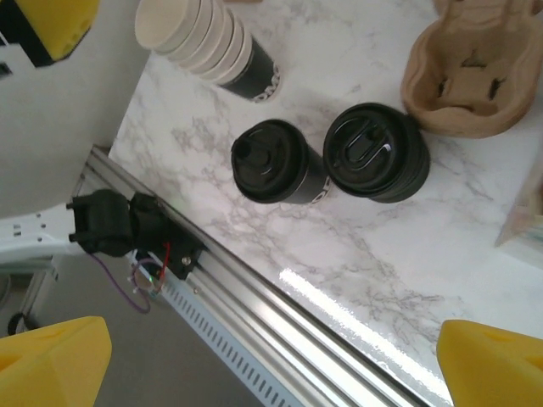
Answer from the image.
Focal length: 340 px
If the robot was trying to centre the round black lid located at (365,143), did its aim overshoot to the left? yes
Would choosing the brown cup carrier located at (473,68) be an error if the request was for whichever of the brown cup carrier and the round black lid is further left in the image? yes
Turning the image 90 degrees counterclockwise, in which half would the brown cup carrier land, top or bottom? top
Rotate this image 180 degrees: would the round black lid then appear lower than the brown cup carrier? no
